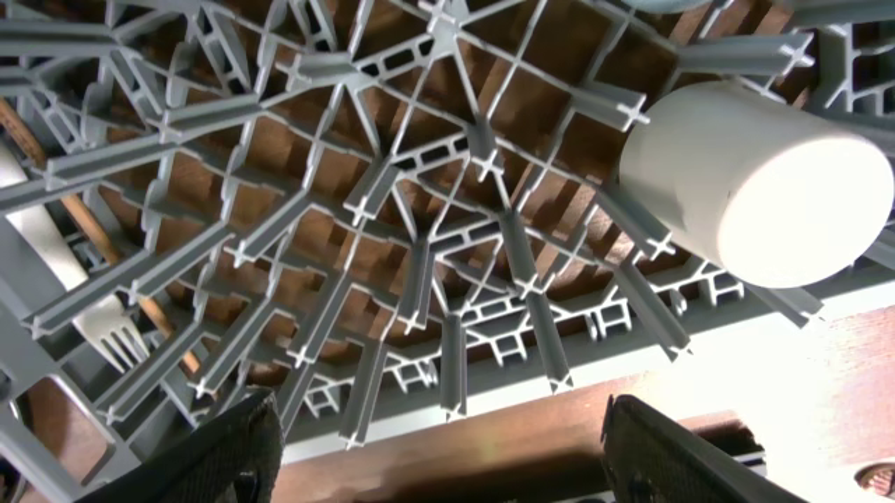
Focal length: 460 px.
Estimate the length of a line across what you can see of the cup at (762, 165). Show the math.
Actual size ≈ 6.4 cm
Edge pixels: (717, 266), (789, 107)
Size in the image = √((789 - 717)² + (266 - 107)²) = 175 px
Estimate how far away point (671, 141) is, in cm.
19.0
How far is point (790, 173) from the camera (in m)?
0.148
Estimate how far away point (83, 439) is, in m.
0.272
